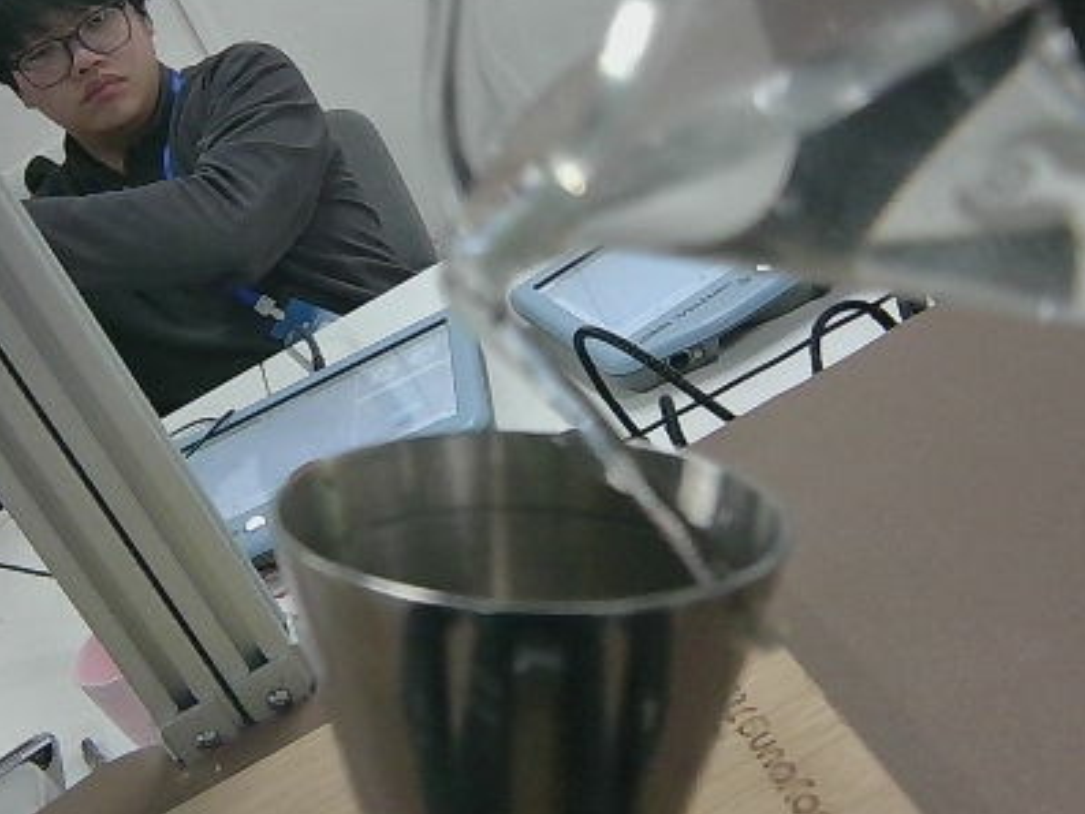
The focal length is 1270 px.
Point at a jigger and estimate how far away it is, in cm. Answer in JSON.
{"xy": [526, 665], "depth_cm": 13.7}
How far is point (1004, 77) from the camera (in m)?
0.152
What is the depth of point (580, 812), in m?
0.145
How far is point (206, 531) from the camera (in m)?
0.496
